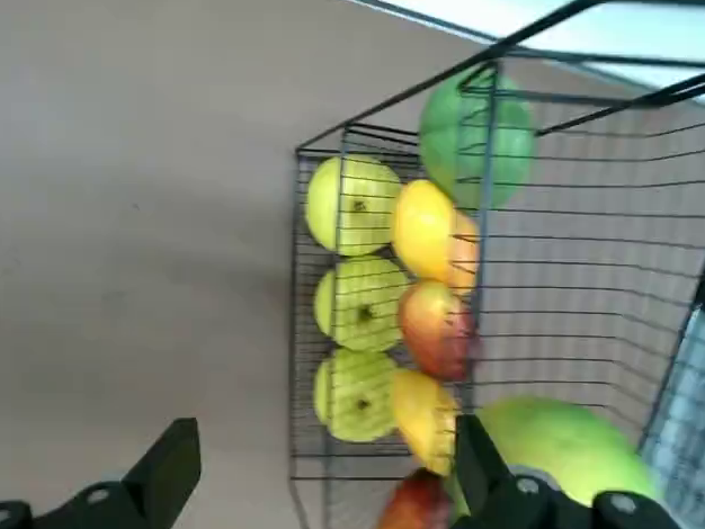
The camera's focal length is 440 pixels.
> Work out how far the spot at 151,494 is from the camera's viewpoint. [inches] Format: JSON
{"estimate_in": 4.2}
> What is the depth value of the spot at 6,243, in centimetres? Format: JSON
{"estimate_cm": 52.0}
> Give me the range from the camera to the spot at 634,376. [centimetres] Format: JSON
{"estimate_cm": 60.2}
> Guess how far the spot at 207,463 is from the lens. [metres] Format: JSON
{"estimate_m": 0.574}
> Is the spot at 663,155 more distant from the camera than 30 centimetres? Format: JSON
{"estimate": true}
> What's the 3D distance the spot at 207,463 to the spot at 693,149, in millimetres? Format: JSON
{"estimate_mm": 761}
